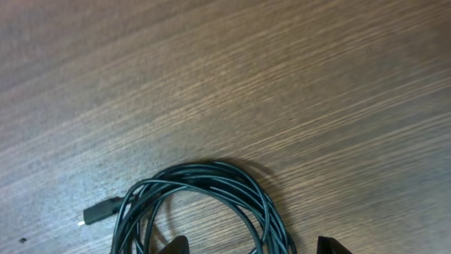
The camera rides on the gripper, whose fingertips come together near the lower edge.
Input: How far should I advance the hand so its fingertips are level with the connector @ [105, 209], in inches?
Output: Approximately 3.5 in
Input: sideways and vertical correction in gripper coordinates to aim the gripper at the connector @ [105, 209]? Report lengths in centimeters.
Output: 11.1 cm left, 5.0 cm down
